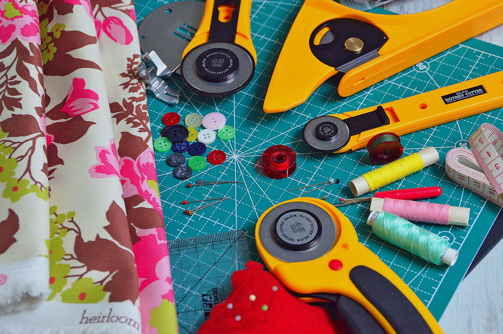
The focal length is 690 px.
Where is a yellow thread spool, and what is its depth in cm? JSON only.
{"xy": [393, 171], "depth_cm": 42.6}
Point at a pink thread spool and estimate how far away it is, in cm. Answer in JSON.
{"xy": [422, 211], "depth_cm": 40.8}
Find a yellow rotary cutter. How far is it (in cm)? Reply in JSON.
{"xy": [338, 268], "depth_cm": 37.8}
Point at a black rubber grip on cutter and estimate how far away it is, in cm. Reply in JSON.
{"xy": [389, 301], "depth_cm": 36.2}
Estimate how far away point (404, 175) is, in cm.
42.8
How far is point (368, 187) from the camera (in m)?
0.424
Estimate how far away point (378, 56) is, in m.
0.470
